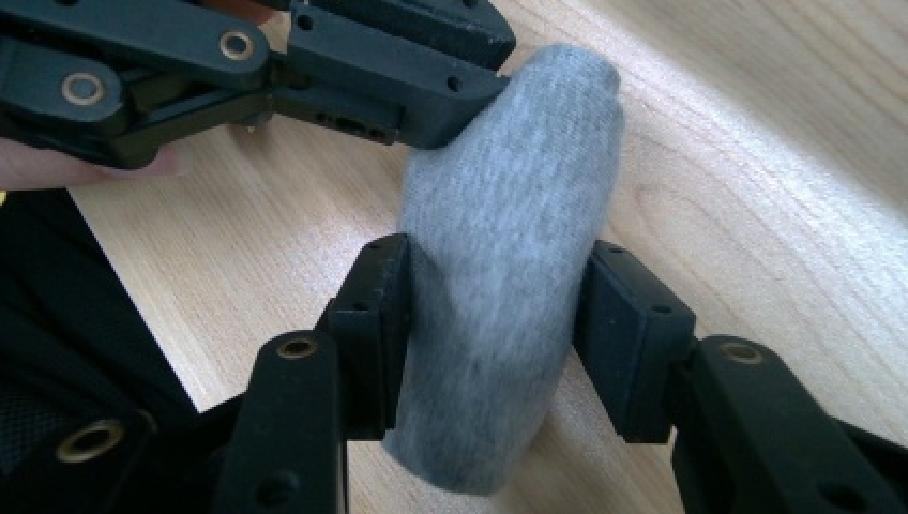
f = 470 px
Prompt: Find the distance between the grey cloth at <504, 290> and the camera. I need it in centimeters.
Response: 7.5

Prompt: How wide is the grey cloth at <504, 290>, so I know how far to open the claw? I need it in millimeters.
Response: 31

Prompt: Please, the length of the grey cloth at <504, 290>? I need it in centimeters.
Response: 7.8

